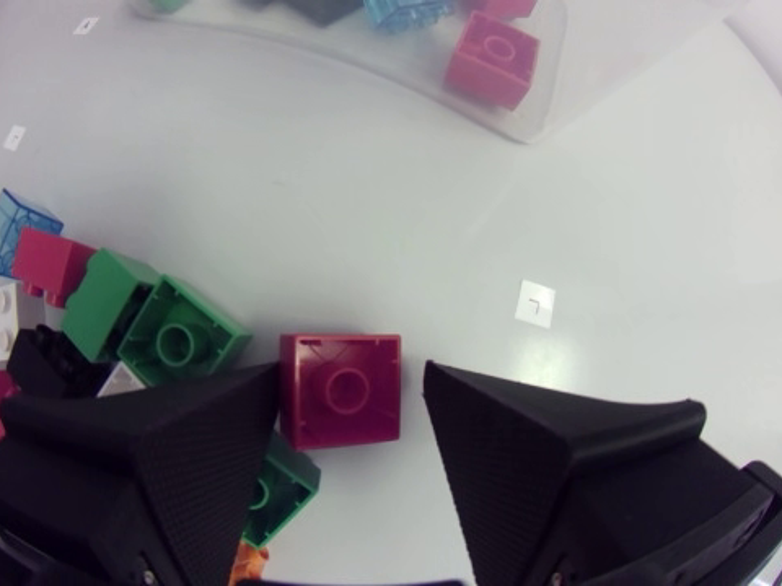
The real width of the dark red brick is roughly 36 millimetres.
The distance between the lens and the dark red brick is 108 millimetres.
